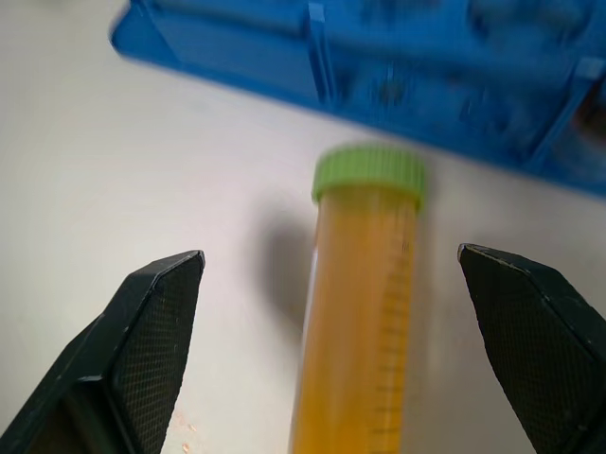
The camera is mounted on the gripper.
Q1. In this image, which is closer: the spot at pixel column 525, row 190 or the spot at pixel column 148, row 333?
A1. The spot at pixel column 148, row 333.

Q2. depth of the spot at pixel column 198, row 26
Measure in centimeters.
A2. 13.0cm.

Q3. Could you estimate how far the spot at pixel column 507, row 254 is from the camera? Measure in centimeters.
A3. 8.6cm.

